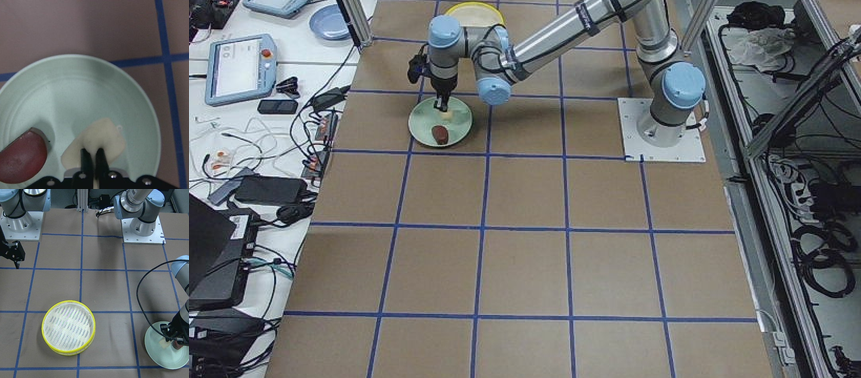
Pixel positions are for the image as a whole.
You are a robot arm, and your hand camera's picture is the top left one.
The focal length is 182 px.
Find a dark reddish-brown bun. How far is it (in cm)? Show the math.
Location: (20, 159)
Edges: (9, 144), (35, 175)
Apparent span = √((35 − 9)² + (175 − 144)²) = 40 px
Real span ≈ 4.1 cm
Depth = focal length × real span / apparent span = 182 × 4.1 / 40 = 18.7 cm
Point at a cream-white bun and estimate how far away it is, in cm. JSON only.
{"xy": [102, 137], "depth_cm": 20.3}
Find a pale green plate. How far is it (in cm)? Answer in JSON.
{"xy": [68, 91], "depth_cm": 22.4}
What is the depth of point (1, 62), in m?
0.227
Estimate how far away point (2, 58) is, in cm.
22.8
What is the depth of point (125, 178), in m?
0.112
